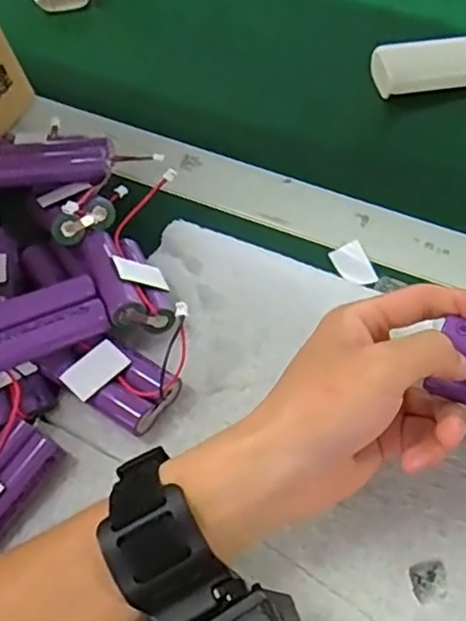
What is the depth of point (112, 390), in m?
0.320
